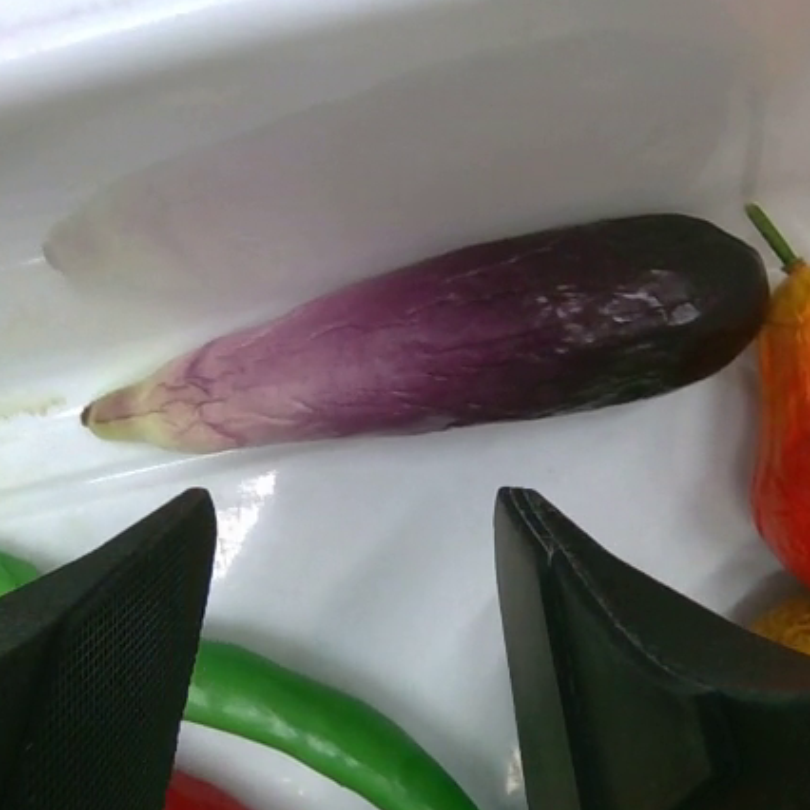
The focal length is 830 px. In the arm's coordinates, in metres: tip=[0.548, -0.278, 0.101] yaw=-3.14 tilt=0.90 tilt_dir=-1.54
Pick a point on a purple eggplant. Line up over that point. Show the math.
Purple eggplant: at (567, 318)
Going straight down, the gripper lands at: (374, 479)
Error right in the image ≈ 0.046 m
Error up in the image ≈ 0.039 m
Image right, in the arm's axes = (cos(yaw), sin(yaw)) = (cos(-3.14), sin(-3.14)) = (-1.000, -0.002)
Image up, in the arm's axes = (-sin(yaw), cos(yaw)) = (0.002, -1.000)
Move = error right × image right + error up × image up = 0.046 × (-1.000, -0.002) + 0.039 × (0.002, -1.000) = (-0.046, -0.039) m
New position = tip + move = (0.548, -0.278) + (-0.046, -0.039) = (0.502, -0.317) m
Length of the move = √((-0.046)² + (-0.039)²) = 0.060 m
Already lined up (within 0.02 m)? 0.060 ≥ 0.02, so no
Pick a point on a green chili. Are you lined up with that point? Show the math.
Green chili: at (259, 702)
Going straight down, the gripper lands at: (374, 479)
Error right in the image ≈ -0.028 m
Error up in the image ≈ -0.056 m
Image right, in the arm's axes = (cos(yaw), sin(yaw)) = (cos(-3.14), sin(-3.14)) = (-1.000, -0.002)
Image up, in the arm's axes = (-sin(yaw), cos(yaw)) = (0.002, -1.000)
Move = error right × image right + error up × image up = -0.028 × (-1.000, -0.002) + (-0.056) × (0.002, -1.000) = (0.028, 0.056) m
New position = tip + move = (0.548, -0.278) + (0.028, 0.056) = (0.576, -0.222) m
Length of the move = √(0.028² + 0.056²) = 0.063 m
Lined up (within 0.02 m)? 0.063 ≥ 0.02, so no
